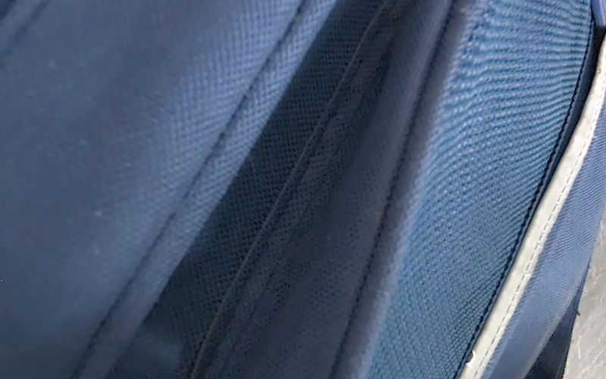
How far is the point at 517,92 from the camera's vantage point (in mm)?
124

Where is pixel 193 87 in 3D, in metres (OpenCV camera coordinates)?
(-0.017, -0.014, 0.077)

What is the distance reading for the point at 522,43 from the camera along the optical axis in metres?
0.116

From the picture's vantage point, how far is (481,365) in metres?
0.150

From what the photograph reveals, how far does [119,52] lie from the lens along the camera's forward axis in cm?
7.1

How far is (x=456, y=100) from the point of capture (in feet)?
0.312

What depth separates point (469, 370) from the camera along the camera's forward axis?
0.146 metres

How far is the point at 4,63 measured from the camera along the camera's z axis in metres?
0.063

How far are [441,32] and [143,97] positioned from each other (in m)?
0.052

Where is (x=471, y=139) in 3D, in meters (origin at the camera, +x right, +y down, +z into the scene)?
(0.036, -0.010, 0.109)

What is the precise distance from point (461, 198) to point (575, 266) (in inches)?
3.90

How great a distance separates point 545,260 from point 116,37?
15.0 centimetres

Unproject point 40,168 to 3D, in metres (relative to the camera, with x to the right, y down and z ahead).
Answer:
(-0.036, -0.003, 0.069)

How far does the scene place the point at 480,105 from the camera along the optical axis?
0.347ft

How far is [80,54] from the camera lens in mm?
68

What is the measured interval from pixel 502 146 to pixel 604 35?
0.230 feet

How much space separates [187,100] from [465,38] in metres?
0.050
